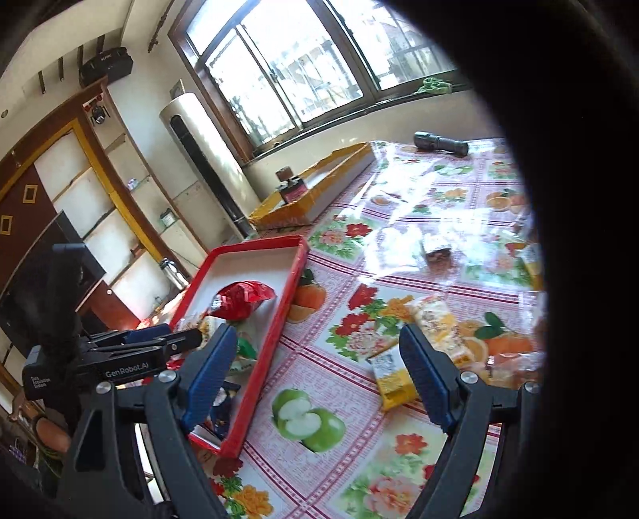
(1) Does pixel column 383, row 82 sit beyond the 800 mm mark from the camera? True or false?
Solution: true
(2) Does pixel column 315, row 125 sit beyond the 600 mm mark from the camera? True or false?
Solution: true
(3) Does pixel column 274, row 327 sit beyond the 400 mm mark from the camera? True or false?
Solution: false
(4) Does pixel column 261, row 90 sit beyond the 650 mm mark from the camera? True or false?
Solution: true
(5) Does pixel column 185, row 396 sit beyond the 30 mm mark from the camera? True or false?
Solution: true
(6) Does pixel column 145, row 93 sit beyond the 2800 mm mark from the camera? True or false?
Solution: false
